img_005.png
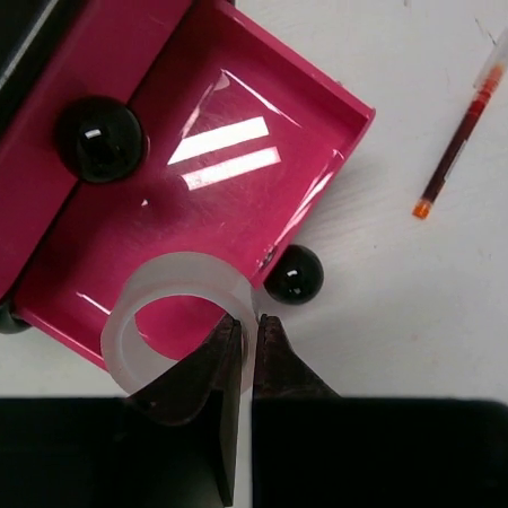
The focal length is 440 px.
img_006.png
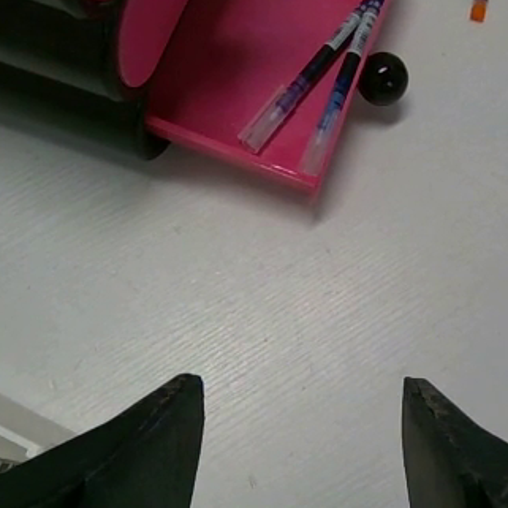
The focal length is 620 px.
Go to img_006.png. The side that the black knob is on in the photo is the right.
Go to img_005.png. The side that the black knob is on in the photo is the left.
